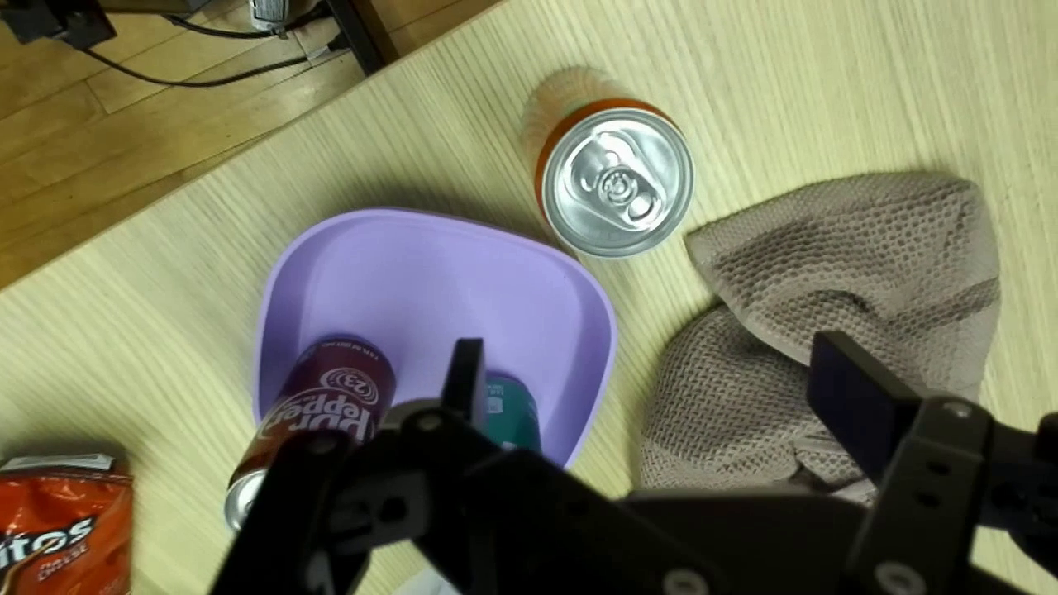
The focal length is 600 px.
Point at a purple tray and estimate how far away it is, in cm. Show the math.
Position in the image: (413, 279)
Edge pixels: (262, 306), (613, 355)
Size in the image = √((613 − 262)² + (355 − 306)²) = 354 px
True size ≈ 18.2 cm
Distance = focal length × true size ÷ size in the image = 600 × 18.2 ÷ 354 = 30.8 cm
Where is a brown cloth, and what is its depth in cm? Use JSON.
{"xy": [861, 257], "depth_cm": 31.2}
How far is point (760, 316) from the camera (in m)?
0.319
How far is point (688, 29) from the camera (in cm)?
28.6
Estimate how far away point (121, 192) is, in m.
1.012
